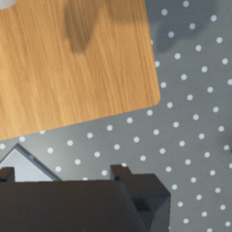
The camera sees the surface at [21, 67] at a depth of 28.8 centimeters.
Between the surface at [216, 213] and the surface at [151, 72], the greater distance from the camera belongs to the surface at [216, 213].
Seen from the camera, the surface at [91, 64] lies at a depth of 30.3 centimeters.
The image puts the surface at [73, 175] at a depth of 32.4 centimeters.
The vector from the surface at [207, 209] to the surface at [216, 213] has a length of 1.7 centimeters.
